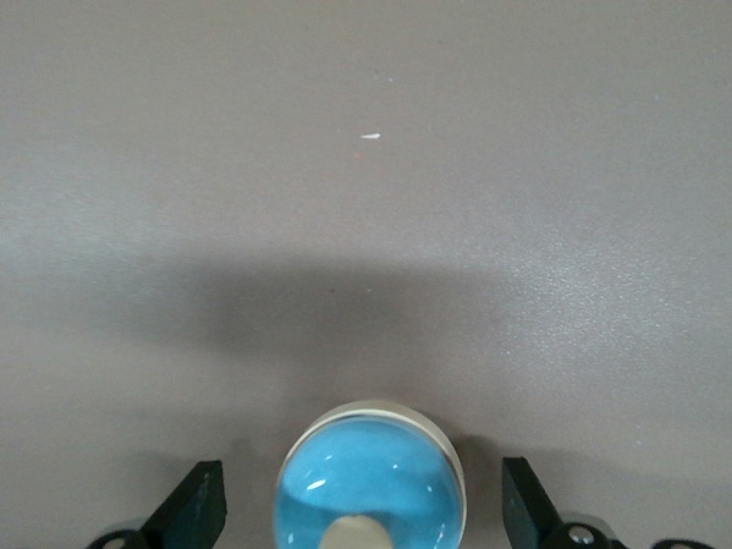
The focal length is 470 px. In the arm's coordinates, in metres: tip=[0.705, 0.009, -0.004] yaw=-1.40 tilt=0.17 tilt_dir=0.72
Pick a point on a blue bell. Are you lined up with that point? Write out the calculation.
Blue bell: pixel (370, 501)
Spot straight below the gripper: (362, 467)
Error right in the picture ≈ 0.006 m
Error up in the picture ≈ 0.001 m
Picture right, in the arm's axes = (cos(yaw), sin(yaw)) = (cos(-1.40), sin(-1.40)) = (0.170, -0.985)
Picture up, in the arm's axes = (-sin(yaw), cos(yaw)) = (0.985, 0.170)
Move = error right * picture right + error up * picture up = 0.006 * (0.170, -0.985) + 0.001 * (0.985, 0.170) = (0.002, -0.006) m
Goal = tip + move = (0.705, 0.009) + (0.002, -0.006) = (0.707, 0.003) m
Distance to move = sqrt(0.002^2 + (-0.006)^2) = 0.006 m
Lined up (within 0.02 m)? 0.006 < 0.02, so yes
